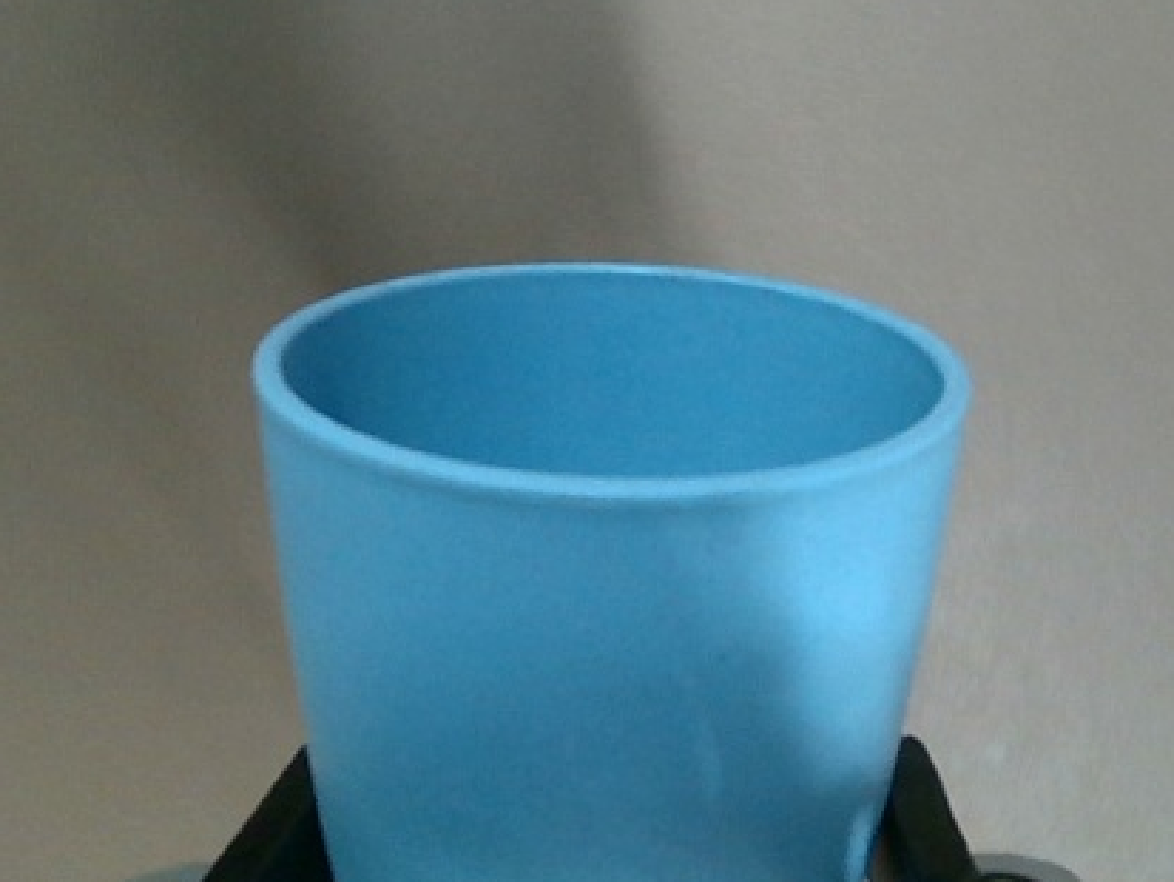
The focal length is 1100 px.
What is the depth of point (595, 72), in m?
0.286
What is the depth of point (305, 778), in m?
0.142
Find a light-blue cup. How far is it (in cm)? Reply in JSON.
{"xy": [612, 513], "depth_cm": 9.9}
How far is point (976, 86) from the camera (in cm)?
28.1
